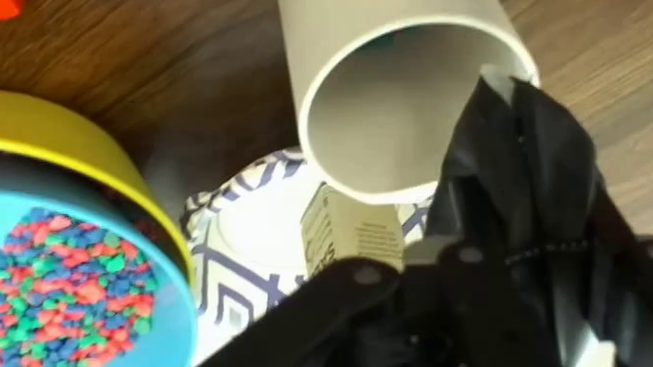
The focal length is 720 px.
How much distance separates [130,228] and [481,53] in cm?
15.0

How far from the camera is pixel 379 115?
0.960 ft

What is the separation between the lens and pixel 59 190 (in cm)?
28.5

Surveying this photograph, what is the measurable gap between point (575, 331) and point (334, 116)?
14.7 cm

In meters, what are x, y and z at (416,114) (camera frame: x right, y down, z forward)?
(0.037, -0.028, 0.290)

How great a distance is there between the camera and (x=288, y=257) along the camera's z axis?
0.397 meters

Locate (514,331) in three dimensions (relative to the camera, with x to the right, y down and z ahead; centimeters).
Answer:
(2.5, 2.0, 9.7)

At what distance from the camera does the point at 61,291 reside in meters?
0.372

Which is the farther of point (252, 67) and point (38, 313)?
point (38, 313)

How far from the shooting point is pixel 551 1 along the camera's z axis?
12.88 inches

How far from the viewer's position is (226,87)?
340mm

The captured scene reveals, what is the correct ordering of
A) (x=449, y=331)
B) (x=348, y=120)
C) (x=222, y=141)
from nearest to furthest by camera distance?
(x=449, y=331), (x=348, y=120), (x=222, y=141)

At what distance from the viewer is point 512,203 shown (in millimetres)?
152

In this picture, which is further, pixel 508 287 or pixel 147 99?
pixel 147 99

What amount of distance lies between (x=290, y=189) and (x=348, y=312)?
0.841 ft

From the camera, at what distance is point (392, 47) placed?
314 millimetres

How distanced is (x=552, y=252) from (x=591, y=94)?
25.6 centimetres

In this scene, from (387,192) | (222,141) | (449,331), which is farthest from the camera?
(222,141)

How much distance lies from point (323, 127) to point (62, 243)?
16.0cm

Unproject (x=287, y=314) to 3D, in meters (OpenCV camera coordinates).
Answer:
(-0.006, 0.020, 0.112)

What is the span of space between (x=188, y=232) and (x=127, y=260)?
3.2 centimetres

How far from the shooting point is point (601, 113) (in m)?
0.386
